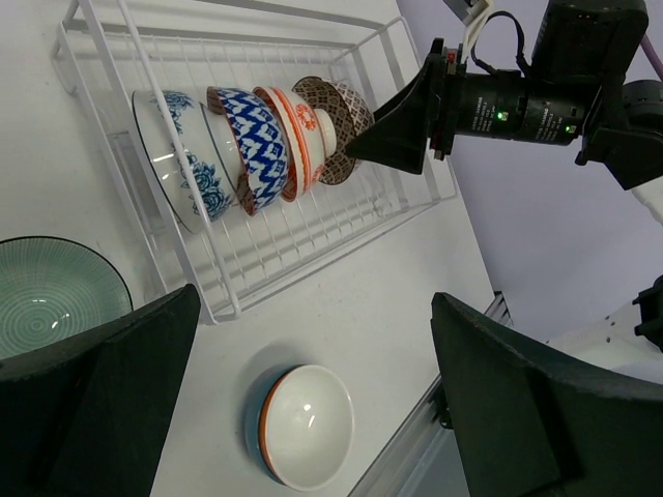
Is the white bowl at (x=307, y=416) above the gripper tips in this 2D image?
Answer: No.
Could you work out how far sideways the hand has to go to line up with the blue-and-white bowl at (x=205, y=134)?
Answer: Close to 86 mm left.
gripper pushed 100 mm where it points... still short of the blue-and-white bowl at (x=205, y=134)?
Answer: Yes
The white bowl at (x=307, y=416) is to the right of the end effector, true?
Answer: No
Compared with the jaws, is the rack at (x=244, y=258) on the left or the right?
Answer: That's left.
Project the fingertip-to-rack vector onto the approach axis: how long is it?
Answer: 201 mm from the fingertips.
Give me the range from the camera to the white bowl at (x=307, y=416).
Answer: That's 458 mm.
